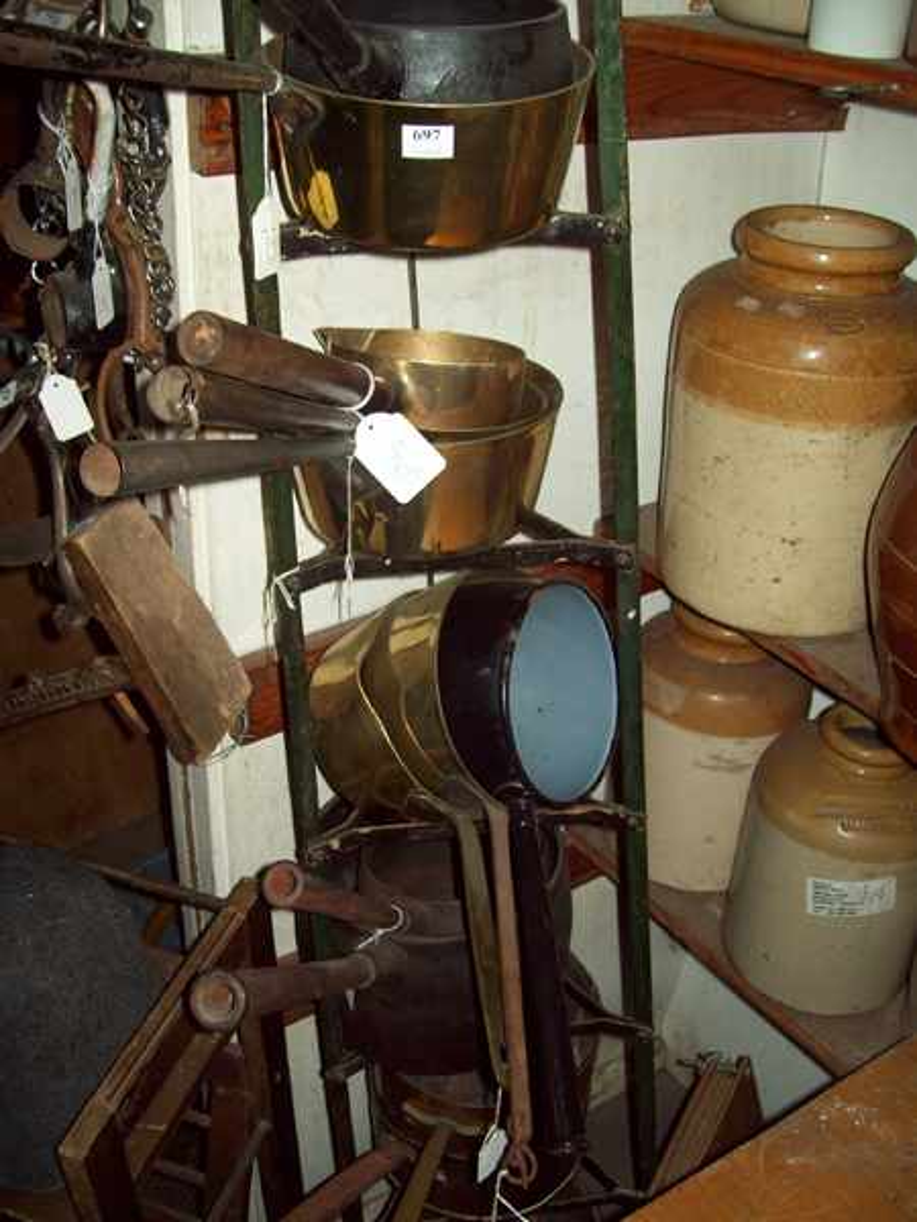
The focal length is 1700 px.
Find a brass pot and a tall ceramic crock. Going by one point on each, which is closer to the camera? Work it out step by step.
Brass pot: pixel (426, 165), depth ≈ 115.9 cm
Tall ceramic crock: pixel (706, 740), depth ≈ 171.9 cm
Depths: 115.9 < 171.9
Closer to the camera: brass pot
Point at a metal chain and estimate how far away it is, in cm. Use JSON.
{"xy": [147, 190], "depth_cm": 137.1}
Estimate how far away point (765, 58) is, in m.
1.374
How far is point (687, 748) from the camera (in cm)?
172.8
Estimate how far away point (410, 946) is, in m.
1.477
